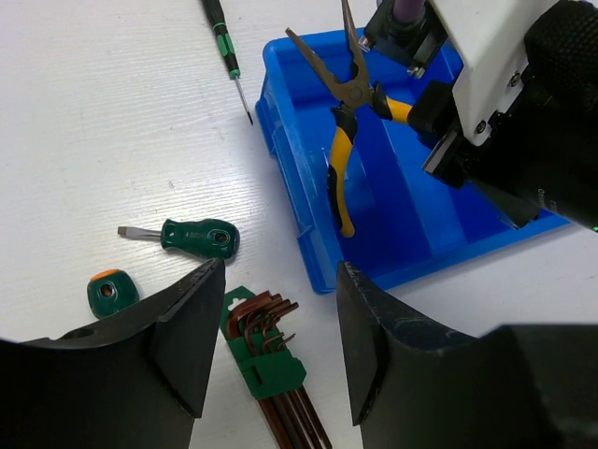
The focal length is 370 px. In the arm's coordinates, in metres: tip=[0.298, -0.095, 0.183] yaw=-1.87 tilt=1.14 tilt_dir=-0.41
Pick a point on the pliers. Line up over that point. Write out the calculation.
Pliers: at (356, 93)
Spot straight below the gripper: (237, 294)
Gap right in the image: about 0.059 m
Gap up in the image: about 0.123 m
Image right, in the arm's axes = (cos(yaw), sin(yaw)) = (cos(-1.87), sin(-1.87)) = (-0.295, -0.956)
Image up, in the arm's axes = (-sin(yaw), cos(yaw)) = (0.956, -0.295)
Move = gap right * image right + gap up * image up = 0.059 * (-0.295, -0.956) + 0.123 * (0.956, -0.295) = (0.100, -0.093) m
Goal = tip + move = (0.298, -0.095) + (0.100, -0.093) = (0.398, -0.188) m
Length of the move = sqrt(0.100^2 + (-0.093)^2) = 0.137 m
Lined up to begin with (within 0.02 m)? 0.137 >= 0.02, so no
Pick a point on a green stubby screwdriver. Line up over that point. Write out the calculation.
Green stubby screwdriver: at (206, 238)
Spot straight below the gripper: (237, 294)
Gap right in the image: about -0.029 m
Gap up in the image: about 0.040 m
Image right, in the arm's axes = (cos(yaw), sin(yaw)) = (cos(-1.87), sin(-1.87)) = (-0.295, -0.956)
Image up, in the arm's axes = (-sin(yaw), cos(yaw)) = (0.956, -0.295)
Move = gap right * image right + gap up * image up = -0.029 * (-0.295, -0.956) + 0.040 * (0.956, -0.295) = (0.047, 0.016) m
Goal = tip + move = (0.298, -0.095) + (0.047, 0.016) = (0.345, -0.079) m
Length of the move = sqrt(0.047^2 + 0.016^2) = 0.050 m
Lined up to begin with (within 0.02 m)? 0.050 >= 0.02, so no
